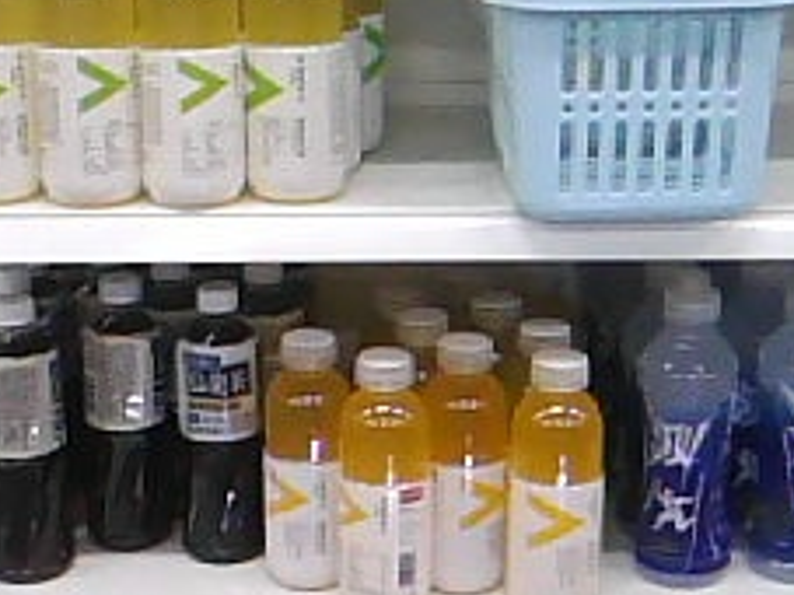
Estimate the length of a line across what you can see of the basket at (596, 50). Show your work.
Real span ≈ 17.2 cm
Edges: (491, 50), (778, 50)
Apparent span = 778 − 491 = 287 px
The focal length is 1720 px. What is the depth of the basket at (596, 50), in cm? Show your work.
Distance from the camera = focal length × real span ÷ apparent span = 1720 × 17.2 ÷ 287 = 103.1 cm
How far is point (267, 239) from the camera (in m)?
1.094
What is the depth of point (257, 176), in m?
1.110
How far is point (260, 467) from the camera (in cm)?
126.4
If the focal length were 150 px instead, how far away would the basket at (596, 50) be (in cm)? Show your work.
Distance from the camera = focal length × real span ÷ apparent span = 150 × 17.2 ÷ 287 = 9.0 cm
